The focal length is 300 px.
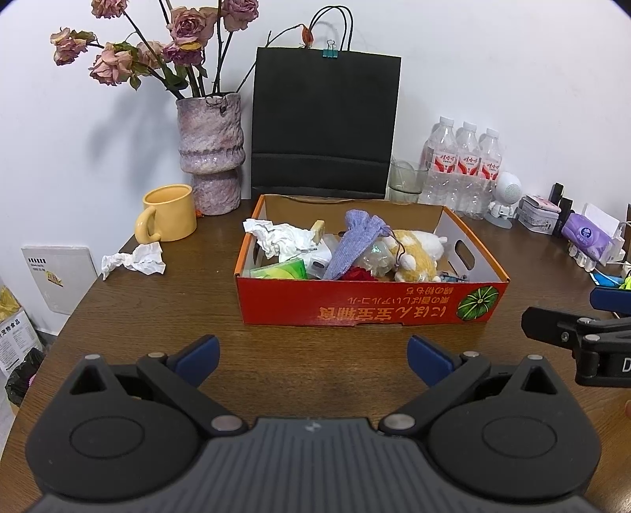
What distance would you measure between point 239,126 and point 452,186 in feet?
1.551

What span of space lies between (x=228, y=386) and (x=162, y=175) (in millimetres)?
569

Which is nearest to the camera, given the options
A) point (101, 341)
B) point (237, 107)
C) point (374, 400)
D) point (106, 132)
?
point (374, 400)

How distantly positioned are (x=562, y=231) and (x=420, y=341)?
2.337 feet

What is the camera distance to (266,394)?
0.262 metres

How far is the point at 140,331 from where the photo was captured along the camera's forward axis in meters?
0.311

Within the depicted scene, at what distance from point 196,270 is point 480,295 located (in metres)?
0.394

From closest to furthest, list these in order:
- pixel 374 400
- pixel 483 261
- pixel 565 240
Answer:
pixel 374 400, pixel 483 261, pixel 565 240

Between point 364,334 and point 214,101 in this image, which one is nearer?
point 364,334

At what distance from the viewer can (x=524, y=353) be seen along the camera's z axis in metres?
0.301

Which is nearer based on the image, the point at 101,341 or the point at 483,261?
the point at 101,341

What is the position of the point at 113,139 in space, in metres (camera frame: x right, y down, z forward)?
(-0.499, -0.311, 0.562)

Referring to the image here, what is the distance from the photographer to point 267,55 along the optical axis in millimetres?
411

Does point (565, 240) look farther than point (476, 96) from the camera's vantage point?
Yes

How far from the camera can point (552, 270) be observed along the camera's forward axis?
47.4 cm

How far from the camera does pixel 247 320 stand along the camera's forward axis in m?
0.332

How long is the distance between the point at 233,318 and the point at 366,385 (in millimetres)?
174

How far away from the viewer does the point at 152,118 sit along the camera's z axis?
1.798ft

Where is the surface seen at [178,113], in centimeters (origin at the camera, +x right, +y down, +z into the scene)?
(-25.0, -28.0, 45.4)

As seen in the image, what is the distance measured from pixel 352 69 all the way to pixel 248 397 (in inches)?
19.97

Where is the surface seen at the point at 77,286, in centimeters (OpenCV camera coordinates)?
(-85.7, 8.1, 81.4)

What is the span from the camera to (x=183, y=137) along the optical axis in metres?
0.472

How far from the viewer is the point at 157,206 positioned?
439 millimetres
